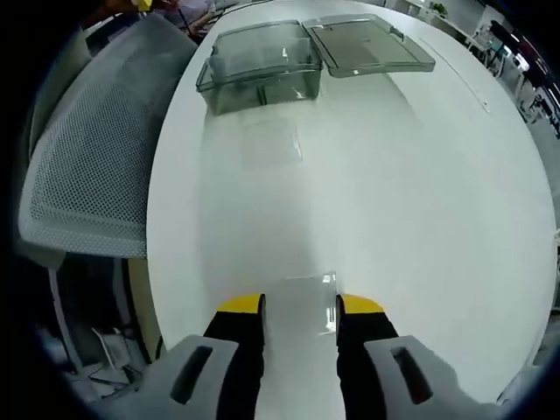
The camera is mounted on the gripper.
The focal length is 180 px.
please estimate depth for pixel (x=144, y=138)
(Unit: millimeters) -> roughly 169mm
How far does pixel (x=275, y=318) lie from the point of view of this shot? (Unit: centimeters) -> roughly 12.1cm
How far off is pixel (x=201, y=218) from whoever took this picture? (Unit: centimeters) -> roughly 14.1cm
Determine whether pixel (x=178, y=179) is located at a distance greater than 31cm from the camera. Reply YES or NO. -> NO
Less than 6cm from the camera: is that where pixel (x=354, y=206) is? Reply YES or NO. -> NO
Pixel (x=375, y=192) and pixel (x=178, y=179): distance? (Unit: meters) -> roughly 0.179m
